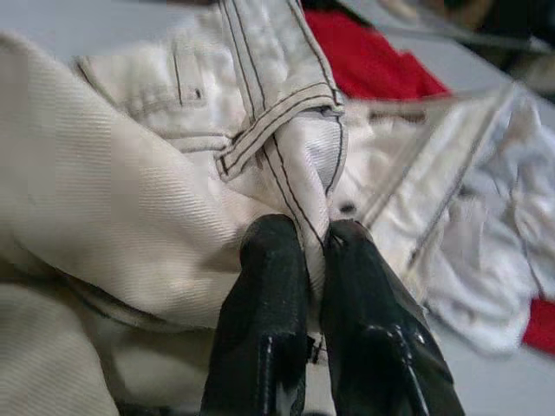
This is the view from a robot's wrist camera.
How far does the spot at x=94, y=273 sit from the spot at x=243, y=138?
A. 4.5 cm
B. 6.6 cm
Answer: B
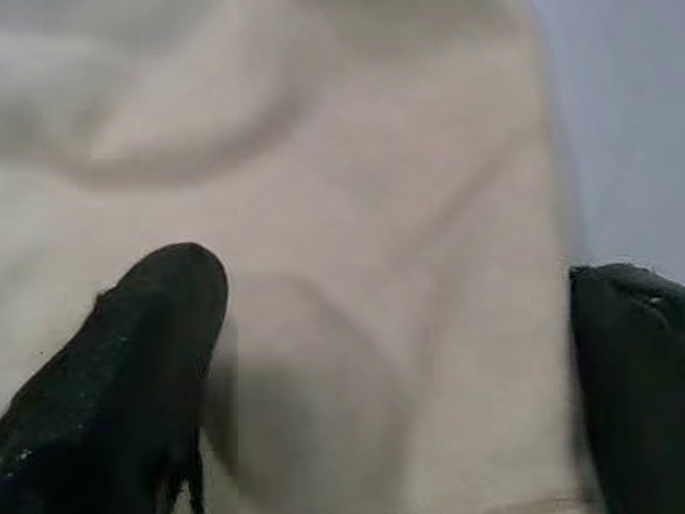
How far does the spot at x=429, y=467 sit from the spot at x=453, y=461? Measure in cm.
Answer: 0.4 cm
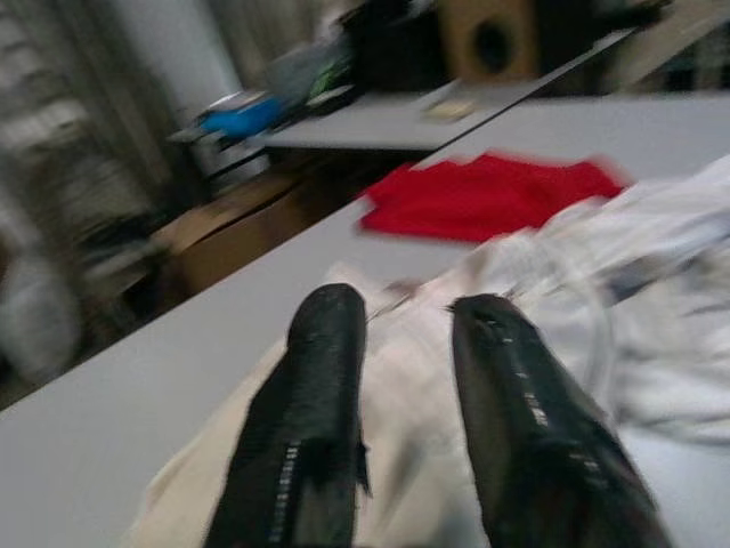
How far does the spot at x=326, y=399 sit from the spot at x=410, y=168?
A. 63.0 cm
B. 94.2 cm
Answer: A
